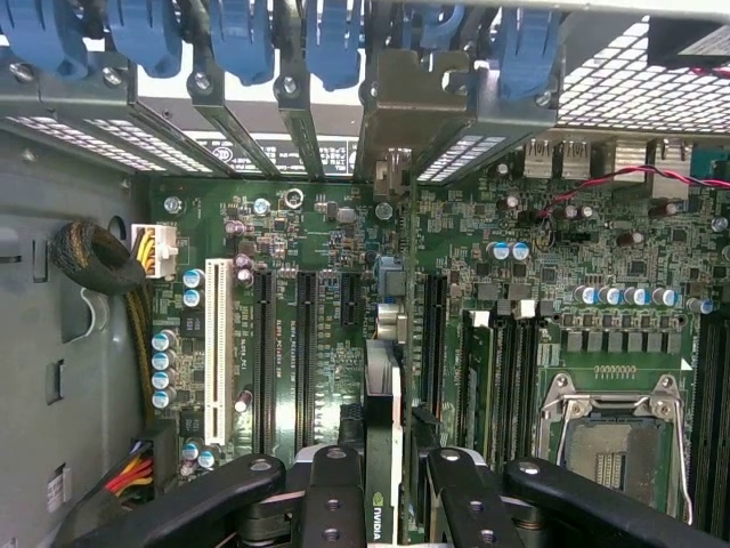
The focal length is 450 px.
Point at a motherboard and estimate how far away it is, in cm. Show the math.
Location: (549, 333)
Opposite edges: (154, 309), (717, 353)
Size in pixels = √((717 − 154)² + (353 − 309)²) = 565 px
True size ≈ 27.8 cm
Distance from the camera = focal length × true size ÷ size in pixels = 450 × 27.8 ÷ 565 = 22.1 cm
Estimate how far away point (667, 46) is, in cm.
8.6
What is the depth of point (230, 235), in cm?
21.0
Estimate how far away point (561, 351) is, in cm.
22.1
